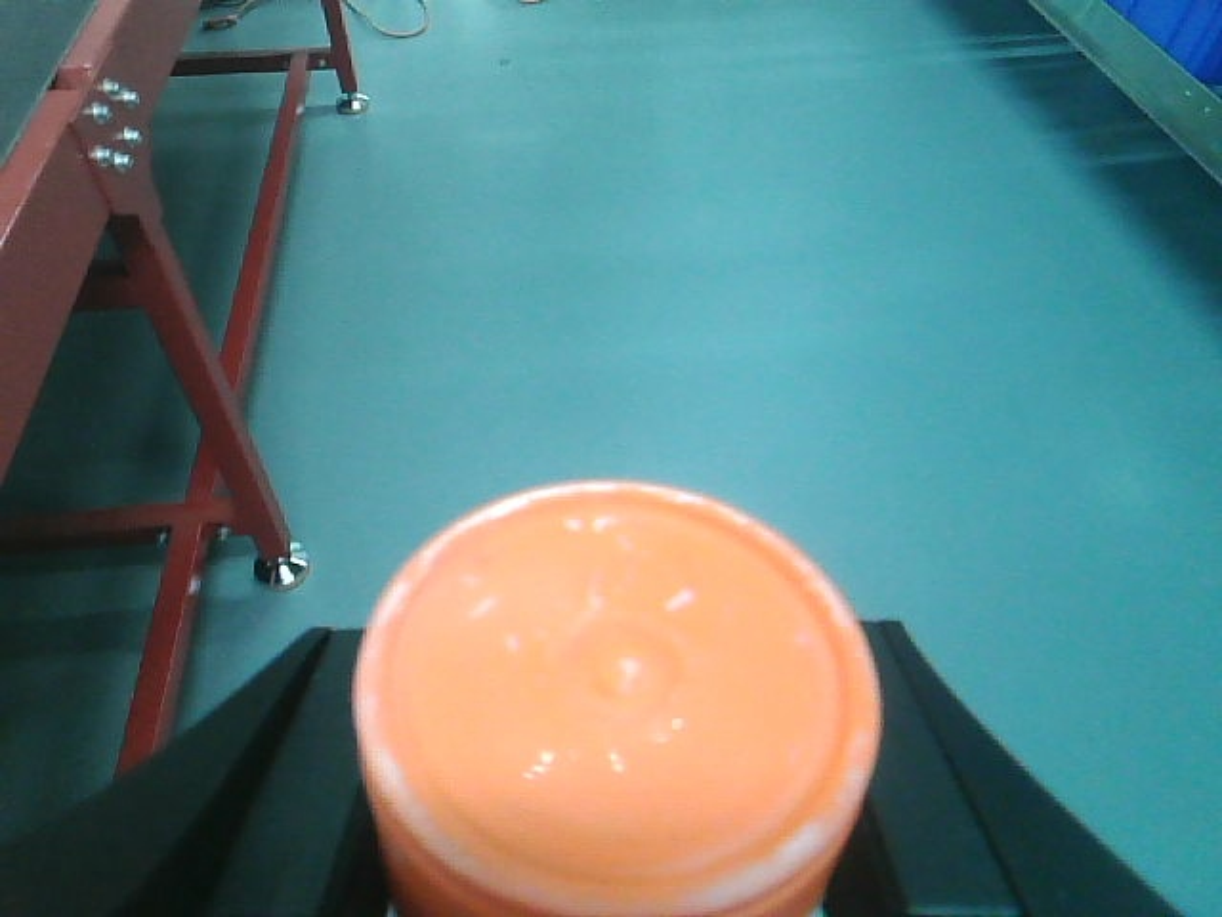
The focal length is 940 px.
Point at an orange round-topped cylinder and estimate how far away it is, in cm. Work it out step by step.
Position in the image: (617, 688)
Opposite edges: (354, 699), (877, 699)
Apparent span = 877 - 354 = 523 px
Real span ≈ 5.2 cm
Distance from the camera = focal length × real span / apparent span = 940 × 5.2 / 523 = 9.3 cm
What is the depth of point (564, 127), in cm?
229.2
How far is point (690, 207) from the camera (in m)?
1.955
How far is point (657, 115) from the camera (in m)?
2.250
